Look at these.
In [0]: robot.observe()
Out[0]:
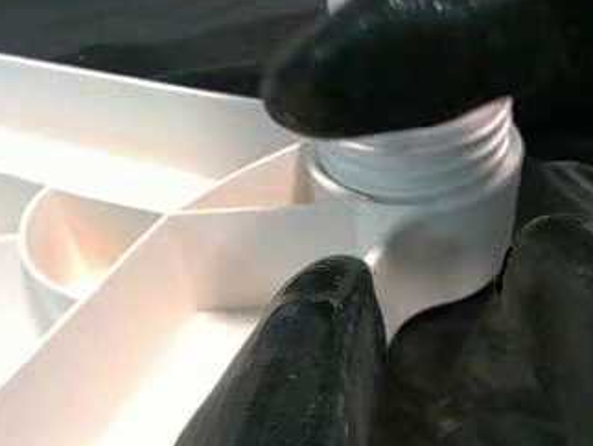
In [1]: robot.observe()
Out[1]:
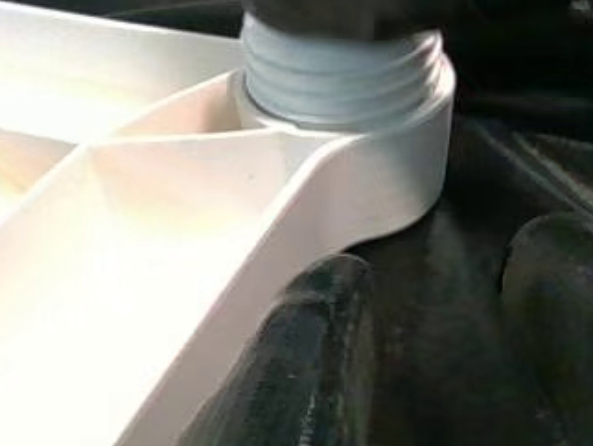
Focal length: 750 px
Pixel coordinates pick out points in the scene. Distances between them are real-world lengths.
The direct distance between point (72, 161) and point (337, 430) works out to 104 mm.
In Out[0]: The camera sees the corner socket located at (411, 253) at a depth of 156 mm.
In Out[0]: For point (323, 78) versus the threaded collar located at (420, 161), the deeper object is the threaded collar located at (420, 161).
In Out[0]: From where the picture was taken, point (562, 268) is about 81 mm away.
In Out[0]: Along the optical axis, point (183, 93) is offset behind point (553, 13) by 94 mm.
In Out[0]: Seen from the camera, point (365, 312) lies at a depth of 88 mm.
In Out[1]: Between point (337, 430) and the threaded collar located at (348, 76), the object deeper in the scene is the threaded collar located at (348, 76).
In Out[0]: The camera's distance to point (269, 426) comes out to 64 mm.
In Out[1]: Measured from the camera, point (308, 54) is 148 mm away.
